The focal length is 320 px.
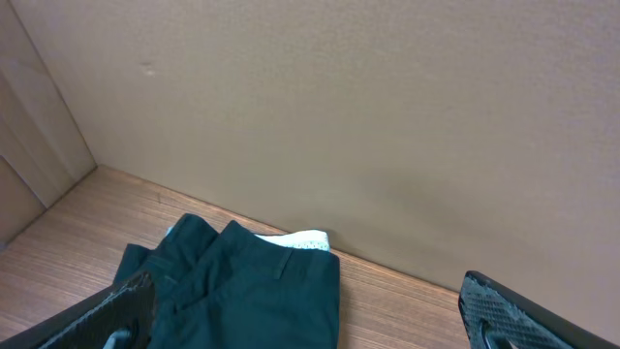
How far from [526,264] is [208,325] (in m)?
0.404

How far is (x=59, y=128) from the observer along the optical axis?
492mm

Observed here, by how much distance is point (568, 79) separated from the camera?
9.32 inches

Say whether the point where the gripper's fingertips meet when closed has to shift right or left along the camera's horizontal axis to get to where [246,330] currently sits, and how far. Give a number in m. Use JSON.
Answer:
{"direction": "left", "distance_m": 0.074}

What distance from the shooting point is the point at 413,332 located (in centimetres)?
44.7

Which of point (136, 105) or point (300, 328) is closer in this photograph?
point (300, 328)

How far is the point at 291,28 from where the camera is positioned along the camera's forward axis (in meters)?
0.280

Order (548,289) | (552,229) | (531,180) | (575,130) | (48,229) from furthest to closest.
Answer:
(48,229) → (548,289) → (552,229) → (531,180) → (575,130)

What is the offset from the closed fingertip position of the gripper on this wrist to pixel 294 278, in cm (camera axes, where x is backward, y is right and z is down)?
(-29.6, -2.0, 9.5)

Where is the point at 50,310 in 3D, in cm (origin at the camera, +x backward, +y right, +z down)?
(-41.0, -34.3, 17.8)

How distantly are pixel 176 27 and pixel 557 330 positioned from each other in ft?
1.204

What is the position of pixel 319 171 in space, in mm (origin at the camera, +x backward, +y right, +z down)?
(-401, 11, -5)

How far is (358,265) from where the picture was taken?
50.9 centimetres

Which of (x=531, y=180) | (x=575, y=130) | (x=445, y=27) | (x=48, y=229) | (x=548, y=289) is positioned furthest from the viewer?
(x=48, y=229)

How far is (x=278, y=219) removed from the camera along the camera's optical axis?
1.688ft

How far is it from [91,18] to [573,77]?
0.470m

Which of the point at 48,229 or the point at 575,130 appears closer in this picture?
the point at 575,130

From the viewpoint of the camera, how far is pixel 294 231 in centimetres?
52.3

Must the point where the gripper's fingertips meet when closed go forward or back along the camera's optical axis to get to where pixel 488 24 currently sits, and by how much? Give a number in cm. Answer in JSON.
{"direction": "forward", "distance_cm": 13.3}

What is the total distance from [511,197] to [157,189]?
1.765ft

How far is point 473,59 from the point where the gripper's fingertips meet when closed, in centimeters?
23.7

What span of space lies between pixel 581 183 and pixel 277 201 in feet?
1.177

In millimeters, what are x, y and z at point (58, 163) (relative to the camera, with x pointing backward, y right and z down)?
(-510, -414, -20)

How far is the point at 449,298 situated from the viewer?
0.488m

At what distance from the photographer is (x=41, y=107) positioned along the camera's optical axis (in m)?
0.456

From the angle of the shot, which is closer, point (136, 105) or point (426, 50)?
point (426, 50)

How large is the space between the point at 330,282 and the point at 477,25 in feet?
0.994
